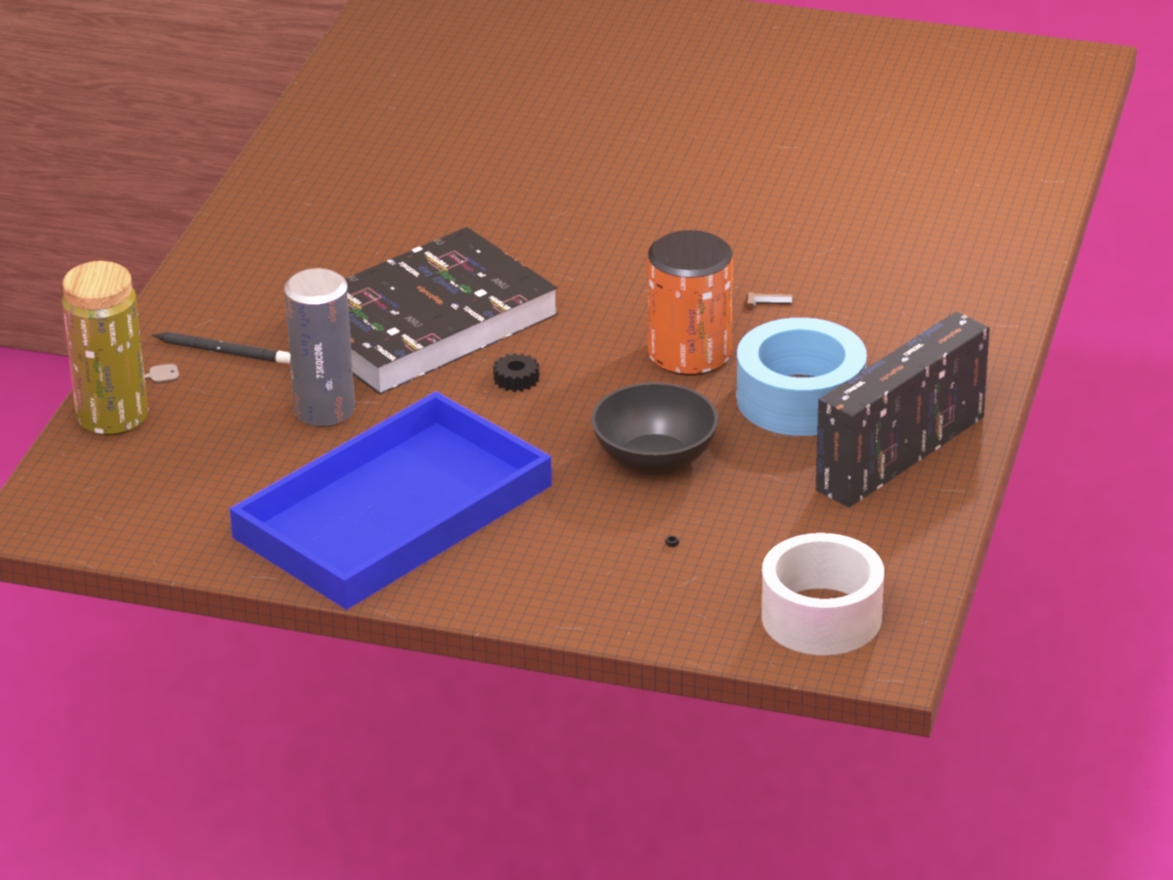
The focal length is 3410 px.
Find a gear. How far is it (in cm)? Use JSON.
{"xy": [516, 373], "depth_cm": 299.4}
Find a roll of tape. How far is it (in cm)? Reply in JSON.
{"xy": [790, 357], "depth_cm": 300.0}
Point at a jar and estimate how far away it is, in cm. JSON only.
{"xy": [105, 348], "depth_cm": 289.2}
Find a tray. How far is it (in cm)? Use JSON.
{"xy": [390, 499], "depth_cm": 286.4}
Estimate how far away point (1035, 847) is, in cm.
344.5
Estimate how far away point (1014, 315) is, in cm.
308.4
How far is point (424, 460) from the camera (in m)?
2.909
